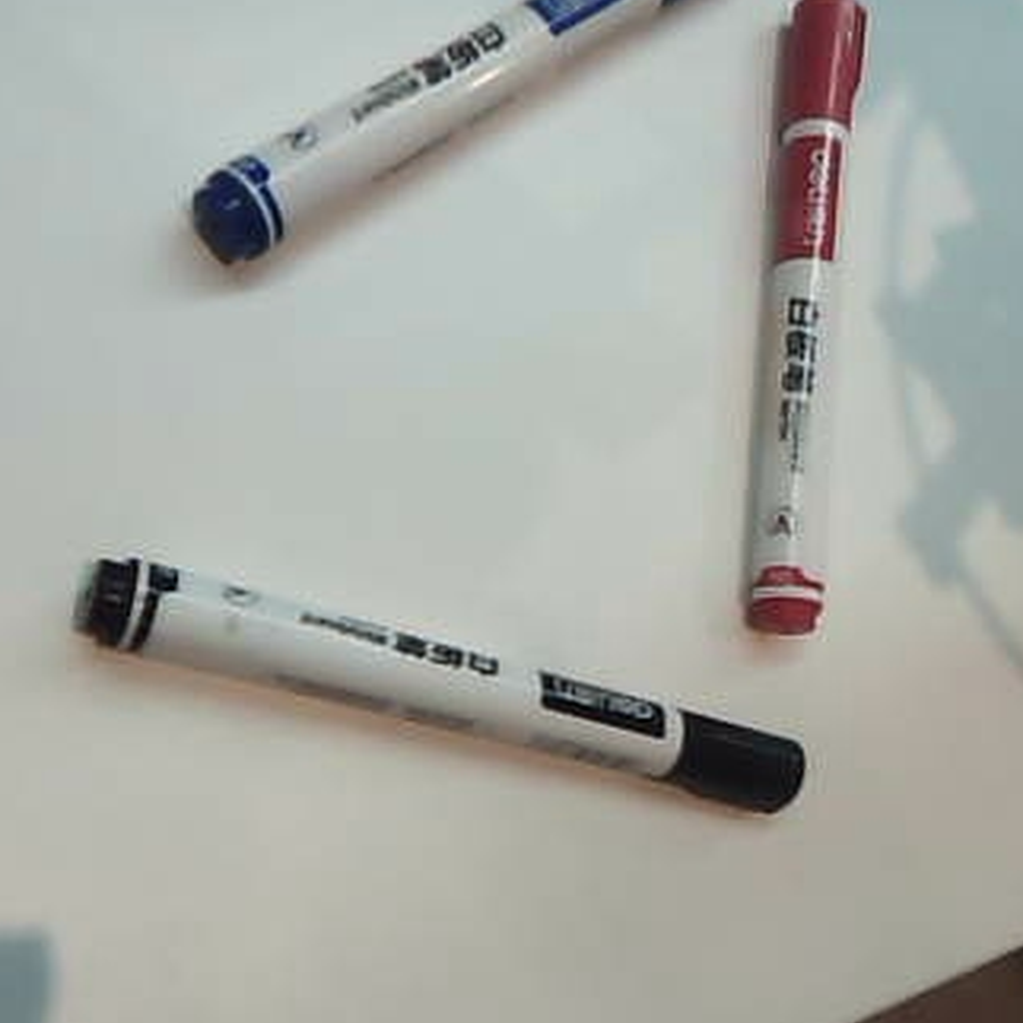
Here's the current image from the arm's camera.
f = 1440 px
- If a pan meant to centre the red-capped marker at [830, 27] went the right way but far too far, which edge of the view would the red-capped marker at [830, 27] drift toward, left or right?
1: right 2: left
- 2: left
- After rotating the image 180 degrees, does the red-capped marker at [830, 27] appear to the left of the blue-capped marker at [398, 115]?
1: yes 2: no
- 1: yes
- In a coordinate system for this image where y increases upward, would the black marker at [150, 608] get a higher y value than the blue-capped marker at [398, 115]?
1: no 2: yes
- 1: no
